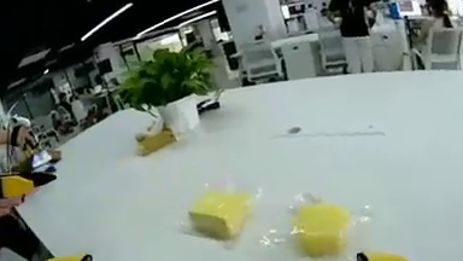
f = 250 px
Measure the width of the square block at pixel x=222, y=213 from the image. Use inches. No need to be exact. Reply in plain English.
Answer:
For the square block at pixel x=222, y=213, the width is 4 in.
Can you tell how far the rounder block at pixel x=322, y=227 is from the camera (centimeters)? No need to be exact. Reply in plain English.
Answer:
Along the camera's viewing axis, the rounder block at pixel x=322, y=227 is 31 cm out.
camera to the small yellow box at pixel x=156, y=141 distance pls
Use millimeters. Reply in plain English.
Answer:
The estimated depth of the small yellow box at pixel x=156, y=141 from the camera is 863 mm.
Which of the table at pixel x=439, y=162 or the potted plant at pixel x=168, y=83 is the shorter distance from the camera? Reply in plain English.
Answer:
Of the two, the table at pixel x=439, y=162 and the potted plant at pixel x=168, y=83, the one nearest the camera is the table.
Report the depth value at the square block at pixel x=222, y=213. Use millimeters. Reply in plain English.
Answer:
The square block at pixel x=222, y=213 lies at roughly 400 mm from the camera.
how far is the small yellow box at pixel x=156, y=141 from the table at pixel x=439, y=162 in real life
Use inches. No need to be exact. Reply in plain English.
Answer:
A string stretched from the table at pixel x=439, y=162 to the small yellow box at pixel x=156, y=141 would measure 33 in.
